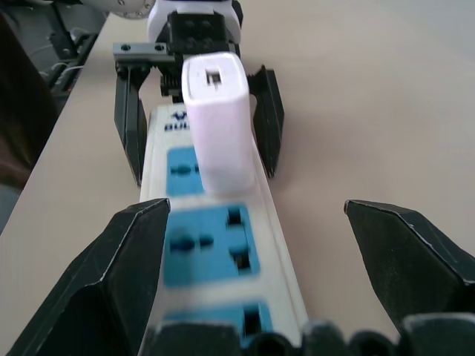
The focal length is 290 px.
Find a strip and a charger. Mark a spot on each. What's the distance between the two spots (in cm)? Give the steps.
Strip: at (214, 245), depth ≈ 11.3 cm
Charger: at (219, 125), depth ≈ 10.8 cm
Difference in the image plane ≈ 4.5 cm
Depth difference = 11.3 - 10.8 = 0.5 cm
Distance = √(difference in the image plane² + depth difference²) = √(4.5² + 0.5²) = 4.5 cm
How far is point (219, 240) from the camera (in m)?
0.115
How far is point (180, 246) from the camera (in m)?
0.114
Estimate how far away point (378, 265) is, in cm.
8.3
